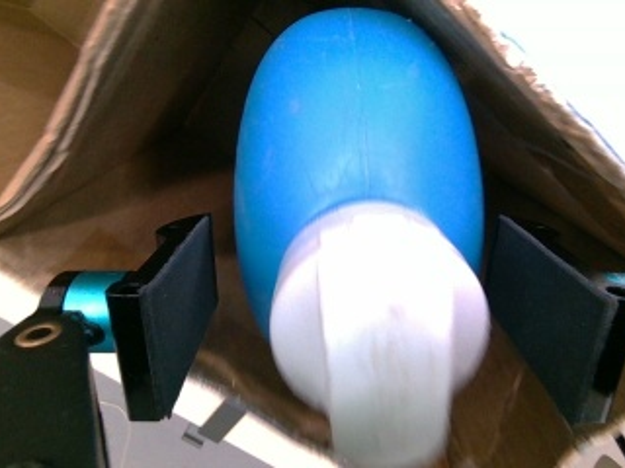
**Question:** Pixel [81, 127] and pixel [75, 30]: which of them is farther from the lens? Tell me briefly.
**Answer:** The more distant is pixel [75, 30].

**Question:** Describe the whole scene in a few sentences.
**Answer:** A gripper with two dark, flat finger pads is reaching toward a blue object with a white top, which looks like a bottle. The object is inside an open brown cardboard box. A pale surface with some dark grey marks shows at the bottom left, outside the box.

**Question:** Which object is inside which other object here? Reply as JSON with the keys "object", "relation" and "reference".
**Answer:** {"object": "blue bottle with a white top", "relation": "in", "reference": "cardboard box"}

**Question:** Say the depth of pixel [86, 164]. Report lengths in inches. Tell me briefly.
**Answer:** I'd estimate 4.5 inches.

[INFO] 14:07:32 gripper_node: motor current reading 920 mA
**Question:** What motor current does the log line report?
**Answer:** 920 mA

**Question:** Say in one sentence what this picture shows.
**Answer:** It is a close view from above of a blue and white bottle in a cardboard box, with the black pads of a gripper on either side.

